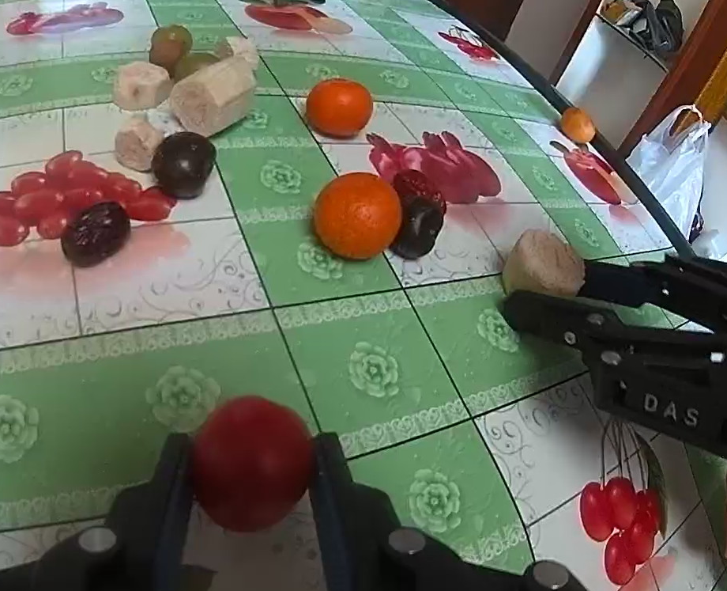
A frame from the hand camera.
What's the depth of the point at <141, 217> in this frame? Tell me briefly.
Depth: 175 mm.
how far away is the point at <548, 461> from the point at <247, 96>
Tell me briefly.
About 208 mm, straight-line.
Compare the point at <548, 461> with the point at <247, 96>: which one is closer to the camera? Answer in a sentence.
The point at <548, 461> is nearer the lens.
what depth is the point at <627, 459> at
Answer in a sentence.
I'd say 190 mm.
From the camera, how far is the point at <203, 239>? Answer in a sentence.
The point at <203, 239> sits about 180 mm away.
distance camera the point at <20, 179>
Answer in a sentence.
The depth is 165 mm.
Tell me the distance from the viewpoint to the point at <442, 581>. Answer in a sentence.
The camera is 66 mm from the point at <442, 581>.
